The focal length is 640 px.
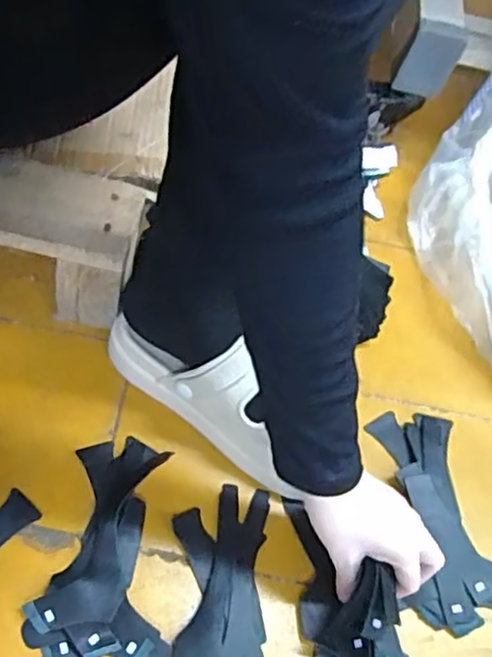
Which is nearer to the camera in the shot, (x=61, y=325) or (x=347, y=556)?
(x=347, y=556)

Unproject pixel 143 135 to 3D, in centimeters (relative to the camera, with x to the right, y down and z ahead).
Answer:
(-9.9, -16.9, 62.1)

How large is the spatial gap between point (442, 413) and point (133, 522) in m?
0.330

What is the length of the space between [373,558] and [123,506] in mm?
202

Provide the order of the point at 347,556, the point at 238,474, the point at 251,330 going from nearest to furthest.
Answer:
the point at 251,330, the point at 347,556, the point at 238,474

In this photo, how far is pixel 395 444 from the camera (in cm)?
63.6

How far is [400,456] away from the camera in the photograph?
24.66 inches

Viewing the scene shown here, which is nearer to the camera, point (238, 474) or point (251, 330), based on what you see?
point (251, 330)

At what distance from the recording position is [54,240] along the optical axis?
21.67 inches

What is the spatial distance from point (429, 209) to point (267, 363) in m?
0.410

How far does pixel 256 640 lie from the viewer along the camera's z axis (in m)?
0.489

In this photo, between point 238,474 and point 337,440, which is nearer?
point 337,440

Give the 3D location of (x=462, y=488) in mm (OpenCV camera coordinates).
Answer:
(193, 153, 618)

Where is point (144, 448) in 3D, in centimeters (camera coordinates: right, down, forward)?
(-9.3, 11.0, 56.5)

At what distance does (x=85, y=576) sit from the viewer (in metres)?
0.475

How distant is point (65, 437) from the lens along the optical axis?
557 millimetres

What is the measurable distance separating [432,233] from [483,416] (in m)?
0.207

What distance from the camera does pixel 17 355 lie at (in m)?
0.599

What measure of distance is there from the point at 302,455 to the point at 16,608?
0.254m

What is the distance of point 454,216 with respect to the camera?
0.778 m

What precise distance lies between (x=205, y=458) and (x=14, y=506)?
17.7 cm

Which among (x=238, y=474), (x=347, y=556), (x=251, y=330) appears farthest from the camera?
(x=238, y=474)

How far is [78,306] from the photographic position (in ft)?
1.958
